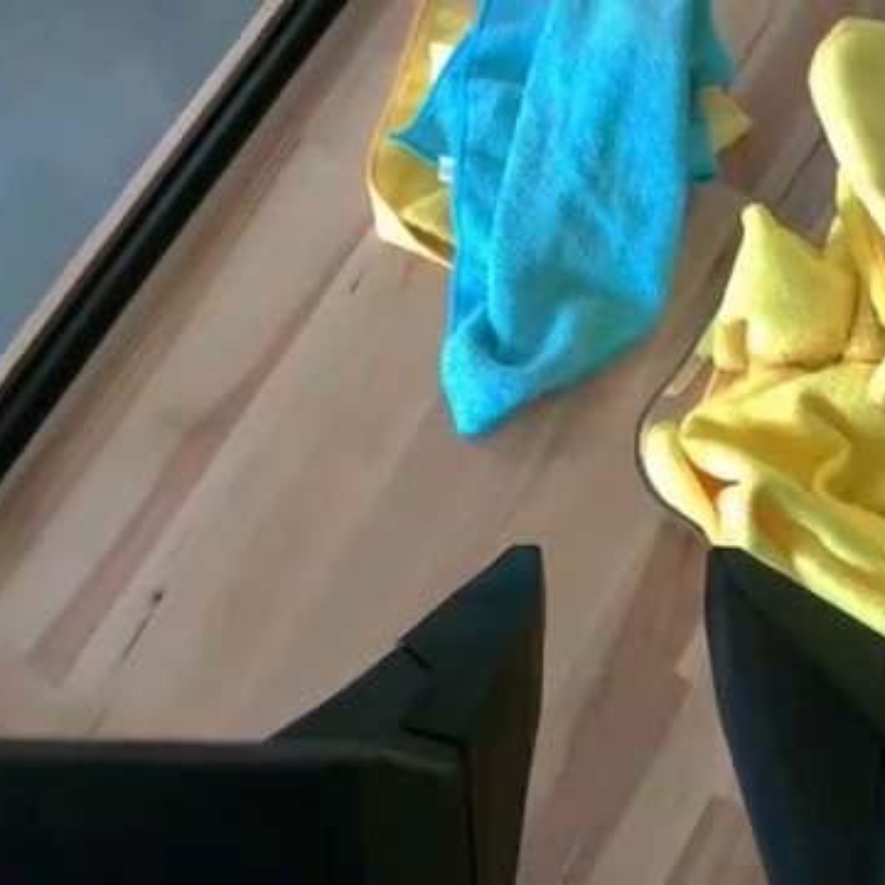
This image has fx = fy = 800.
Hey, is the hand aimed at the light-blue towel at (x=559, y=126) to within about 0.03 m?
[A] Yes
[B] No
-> B
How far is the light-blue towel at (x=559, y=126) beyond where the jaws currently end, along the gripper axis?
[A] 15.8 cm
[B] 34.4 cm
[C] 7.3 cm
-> B
